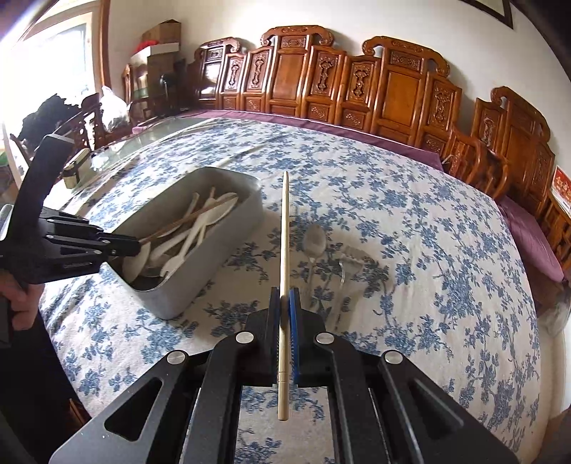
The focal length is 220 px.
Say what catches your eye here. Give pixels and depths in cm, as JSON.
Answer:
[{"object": "blue-flowered cloth", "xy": [428, 250], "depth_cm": 27.6}, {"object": "metal spoon", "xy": [315, 239], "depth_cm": 27.9}, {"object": "tray", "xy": [214, 257], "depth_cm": 22.4}, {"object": "metal fork", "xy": [352, 261], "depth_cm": 25.9}]

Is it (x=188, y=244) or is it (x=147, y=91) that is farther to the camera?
(x=147, y=91)

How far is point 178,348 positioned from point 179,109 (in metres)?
1.983

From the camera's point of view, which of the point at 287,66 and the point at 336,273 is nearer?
the point at 336,273

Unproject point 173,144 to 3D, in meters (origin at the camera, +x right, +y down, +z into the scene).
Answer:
(-0.335, -0.291, 0.556)

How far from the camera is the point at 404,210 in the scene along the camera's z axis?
0.343m

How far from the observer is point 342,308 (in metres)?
0.214

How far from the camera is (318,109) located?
1.148 meters

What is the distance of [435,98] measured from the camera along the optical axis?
79.0 centimetres

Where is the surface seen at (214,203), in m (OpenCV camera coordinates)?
(-0.099, -0.053, 0.298)

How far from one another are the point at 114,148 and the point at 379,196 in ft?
3.011

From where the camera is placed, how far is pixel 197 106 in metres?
1.517

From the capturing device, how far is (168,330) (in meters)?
0.184

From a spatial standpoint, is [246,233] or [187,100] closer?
[246,233]

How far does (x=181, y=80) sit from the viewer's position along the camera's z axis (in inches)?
57.41

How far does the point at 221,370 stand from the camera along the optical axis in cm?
6.1

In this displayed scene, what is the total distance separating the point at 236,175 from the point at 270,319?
25.4cm

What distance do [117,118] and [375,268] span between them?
81.76 inches
